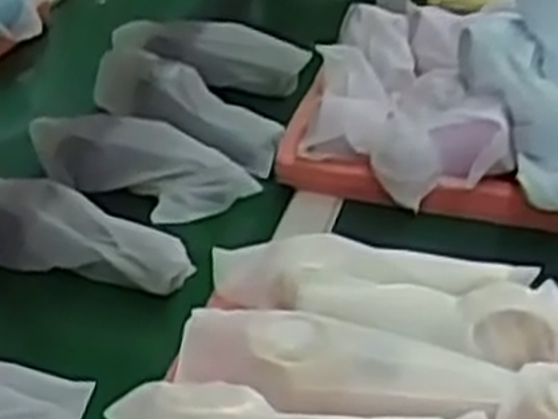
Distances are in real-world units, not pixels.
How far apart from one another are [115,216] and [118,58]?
0.286m

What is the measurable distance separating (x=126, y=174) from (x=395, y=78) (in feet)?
0.982

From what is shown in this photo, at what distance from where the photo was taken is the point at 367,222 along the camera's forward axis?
0.949m

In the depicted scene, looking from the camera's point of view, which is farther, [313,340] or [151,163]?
[151,163]

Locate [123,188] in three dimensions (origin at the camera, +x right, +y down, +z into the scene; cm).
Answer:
(-13.5, -1.9, 91.6)

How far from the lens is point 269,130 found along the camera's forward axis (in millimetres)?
979

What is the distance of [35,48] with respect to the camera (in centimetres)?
119.5

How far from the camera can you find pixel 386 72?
3.445 ft

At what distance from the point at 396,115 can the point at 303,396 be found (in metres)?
0.383

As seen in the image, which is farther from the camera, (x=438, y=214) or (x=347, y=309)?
(x=438, y=214)

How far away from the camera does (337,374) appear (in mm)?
603

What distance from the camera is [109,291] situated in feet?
2.635

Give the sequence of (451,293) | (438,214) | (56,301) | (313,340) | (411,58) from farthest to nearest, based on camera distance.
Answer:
(411,58) > (438,214) > (56,301) > (451,293) > (313,340)

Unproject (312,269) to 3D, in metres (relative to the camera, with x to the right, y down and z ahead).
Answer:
(0.021, 0.039, 0.688)

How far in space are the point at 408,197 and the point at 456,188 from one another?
41 millimetres

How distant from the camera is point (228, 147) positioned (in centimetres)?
96.6

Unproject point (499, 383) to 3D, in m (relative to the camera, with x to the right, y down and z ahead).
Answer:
(0.122, 0.097, 0.608)

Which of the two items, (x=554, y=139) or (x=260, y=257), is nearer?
(x=260, y=257)

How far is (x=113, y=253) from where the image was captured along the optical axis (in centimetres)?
77.7

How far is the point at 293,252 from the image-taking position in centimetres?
71.1

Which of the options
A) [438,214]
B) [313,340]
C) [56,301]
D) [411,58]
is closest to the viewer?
[313,340]

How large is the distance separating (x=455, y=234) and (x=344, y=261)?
0.856 ft

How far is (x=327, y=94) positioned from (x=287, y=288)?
32.2cm
